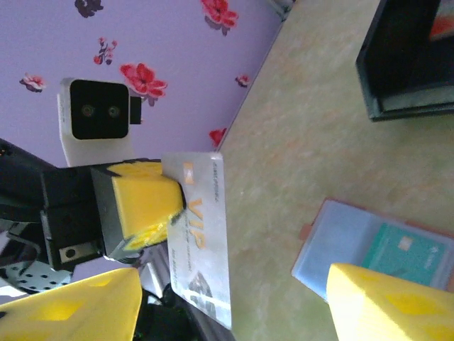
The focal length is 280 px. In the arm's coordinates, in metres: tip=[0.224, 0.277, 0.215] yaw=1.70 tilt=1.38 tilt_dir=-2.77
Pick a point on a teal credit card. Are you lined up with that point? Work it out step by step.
Teal credit card: pixel (406, 256)
Spot straight below the gripper: below the image
Error right in the image ~ -0.003 m
Error up in the image ~ 0.077 m
Image right, in the arm's axes = (cos(yaw), sin(yaw)) = (cos(1.70), sin(1.70)) = (-0.129, 0.992)
Image up, in the arm's axes = (-sin(yaw), cos(yaw)) = (-0.992, -0.129)
Move = error right * image right + error up * image up = -0.003 * (-0.129, 0.992) + 0.077 * (-0.992, -0.129) = (-0.076, -0.013) m
New position = tip + move = (0.224, 0.277) + (-0.076, -0.013) = (0.148, 0.264) m
Length of the move = sqrt((-0.076)**2 + (-0.013)**2) = 0.077 m
Lined up (within 0.02 m)? 0.077 >= 0.02, so no
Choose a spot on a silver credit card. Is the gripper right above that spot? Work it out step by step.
Silver credit card: pixel (202, 241)
Spot straight below the gripper: below the image
Error right in the image ~ -0.036 m
Error up in the image ~ 0.037 m
Image right, in the arm's axes = (cos(yaw), sin(yaw)) = (cos(1.70), sin(1.70)) = (-0.129, 0.992)
Image up, in the arm's axes = (-sin(yaw), cos(yaw)) = (-0.992, -0.129)
Move = error right * image right + error up * image up = -0.036 * (-0.129, 0.992) + 0.037 * (-0.992, -0.129) = (-0.032, -0.040) m
New position = tip + move = (0.224, 0.277) + (-0.032, -0.040) = (0.192, 0.237) m
Length of the move = sqrt((-0.032)**2 + (-0.040)**2) = 0.051 m
Lined up (within 0.02 m)? 0.051 >= 0.02, so no
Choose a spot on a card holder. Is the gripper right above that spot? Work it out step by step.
Card holder: pixel (333, 237)
Spot straight below the gripper: below the image
Error right in the image ~ -0.059 m
Error up in the image ~ 0.123 m
Image right, in the arm's axes = (cos(yaw), sin(yaw)) = (cos(1.70), sin(1.70)) = (-0.129, 0.992)
Image up, in the arm's axes = (-sin(yaw), cos(yaw)) = (-0.992, -0.129)
Move = error right * image right + error up * image up = -0.059 * (-0.129, 0.992) + 0.123 * (-0.992, -0.129) = (-0.114, -0.074) m
New position = tip + move = (0.224, 0.277) + (-0.114, -0.074) = (0.110, 0.203) m
Length of the move = sqrt((-0.114)**2 + (-0.074)**2) = 0.136 m
Lined up (within 0.02 m)? 0.136 >= 0.02, so no
